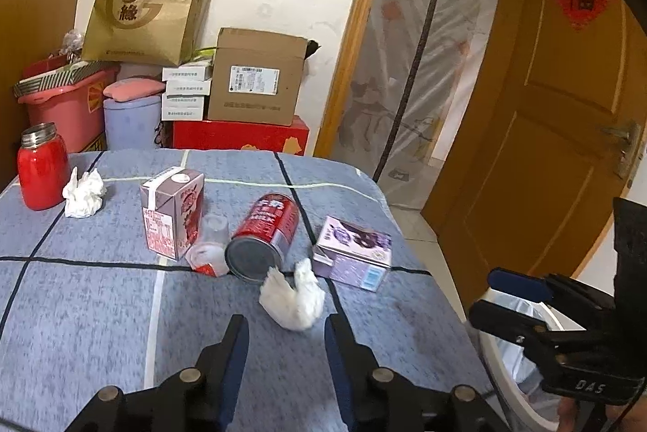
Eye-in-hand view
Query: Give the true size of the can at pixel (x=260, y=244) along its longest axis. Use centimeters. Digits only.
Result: 9.3
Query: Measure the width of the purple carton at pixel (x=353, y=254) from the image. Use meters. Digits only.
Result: 0.071
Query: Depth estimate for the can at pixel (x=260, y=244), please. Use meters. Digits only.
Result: 0.223
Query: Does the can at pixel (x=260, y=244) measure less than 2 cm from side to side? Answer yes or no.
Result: no
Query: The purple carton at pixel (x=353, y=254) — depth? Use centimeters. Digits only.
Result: 24.8
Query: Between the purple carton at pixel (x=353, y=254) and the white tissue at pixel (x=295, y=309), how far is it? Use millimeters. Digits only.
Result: 79
